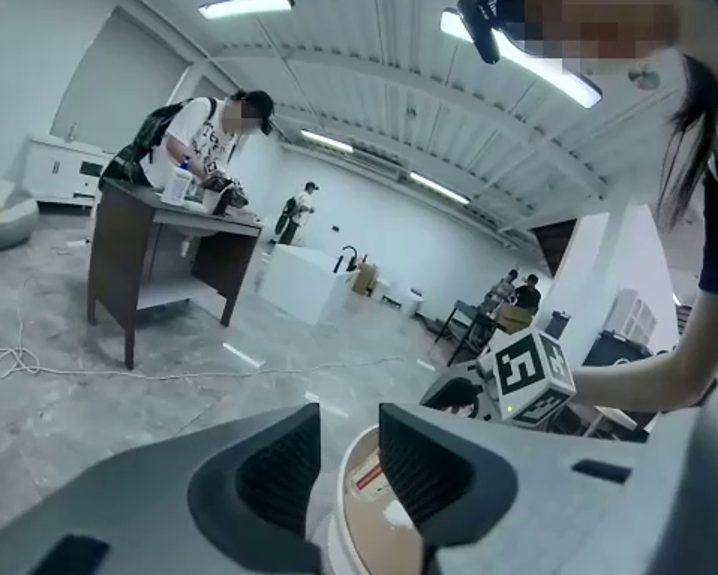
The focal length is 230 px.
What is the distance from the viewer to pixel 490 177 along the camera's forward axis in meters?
3.182

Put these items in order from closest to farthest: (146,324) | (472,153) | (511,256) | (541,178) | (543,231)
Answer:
(146,324)
(541,178)
(472,153)
(543,231)
(511,256)

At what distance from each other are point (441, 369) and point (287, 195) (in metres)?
4.709

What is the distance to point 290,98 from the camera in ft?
10.483

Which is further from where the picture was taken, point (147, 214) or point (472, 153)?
point (472, 153)

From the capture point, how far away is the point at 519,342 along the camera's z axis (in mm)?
209

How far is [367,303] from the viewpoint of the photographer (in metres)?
4.213

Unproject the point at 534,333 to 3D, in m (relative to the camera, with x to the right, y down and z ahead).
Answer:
(0.179, 0.045, 0.196)

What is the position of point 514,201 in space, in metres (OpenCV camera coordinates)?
(2.694, -1.494, 3.363)

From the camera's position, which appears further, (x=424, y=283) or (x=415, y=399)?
(x=424, y=283)

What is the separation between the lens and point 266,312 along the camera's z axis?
6.287ft

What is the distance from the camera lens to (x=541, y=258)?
13.921 feet

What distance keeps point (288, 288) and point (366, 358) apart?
100.3 centimetres

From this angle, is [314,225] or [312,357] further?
[314,225]

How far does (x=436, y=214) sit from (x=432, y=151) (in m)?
1.476

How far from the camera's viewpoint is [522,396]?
0.588ft

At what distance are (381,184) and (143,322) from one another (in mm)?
4690

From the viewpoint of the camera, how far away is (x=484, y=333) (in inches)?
120.98

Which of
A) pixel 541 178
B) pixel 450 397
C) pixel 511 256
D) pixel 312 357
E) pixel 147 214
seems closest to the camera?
pixel 450 397

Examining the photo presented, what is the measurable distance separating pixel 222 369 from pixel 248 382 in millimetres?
158

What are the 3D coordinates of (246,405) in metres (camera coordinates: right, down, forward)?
(-0.529, 0.558, 0.921)

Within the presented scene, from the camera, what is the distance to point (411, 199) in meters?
4.598

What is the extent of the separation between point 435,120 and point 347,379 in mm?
3231
